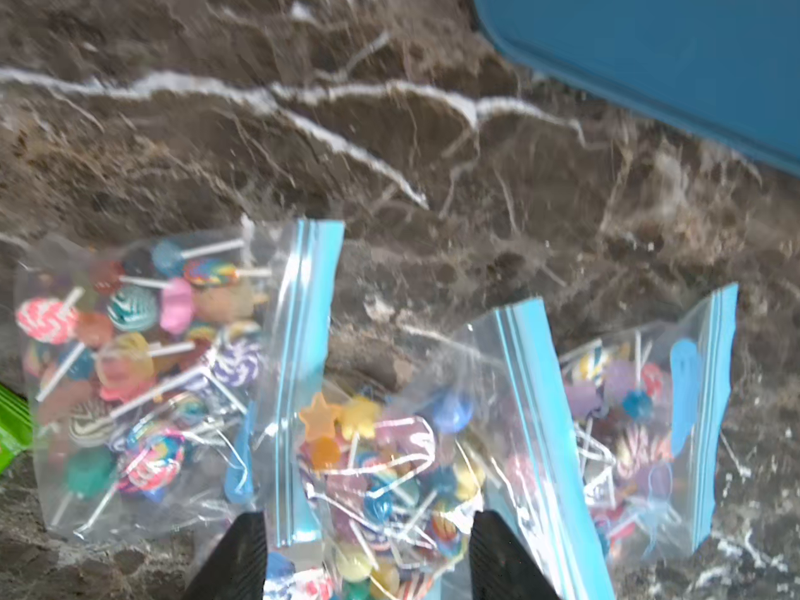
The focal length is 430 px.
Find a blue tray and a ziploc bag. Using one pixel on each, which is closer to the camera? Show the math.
Blue tray: pixel (791, 36), depth ≈ 21.0 cm
Ziploc bag: pixel (167, 329), depth ≈ 18.6 cm
Comparison: 18.6 < 21.0
Answer: ziploc bag
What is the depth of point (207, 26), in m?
0.19
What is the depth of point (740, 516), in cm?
27.4
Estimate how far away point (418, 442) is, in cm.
20.8
